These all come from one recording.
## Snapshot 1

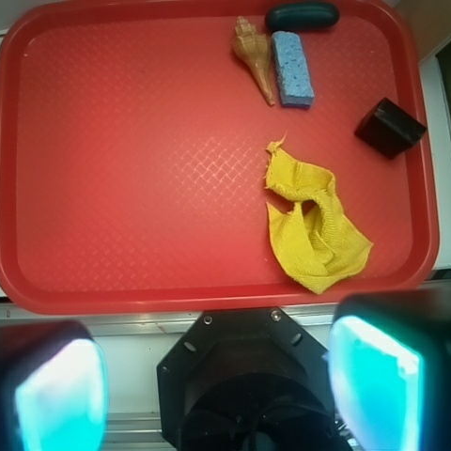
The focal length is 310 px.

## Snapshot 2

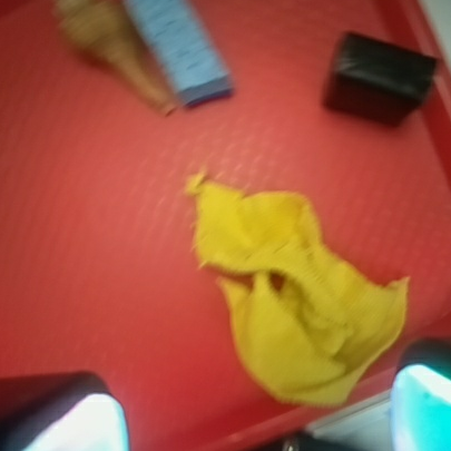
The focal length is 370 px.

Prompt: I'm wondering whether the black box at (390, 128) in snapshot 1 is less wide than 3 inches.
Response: yes

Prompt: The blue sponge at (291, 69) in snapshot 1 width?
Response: roughly 1 inch

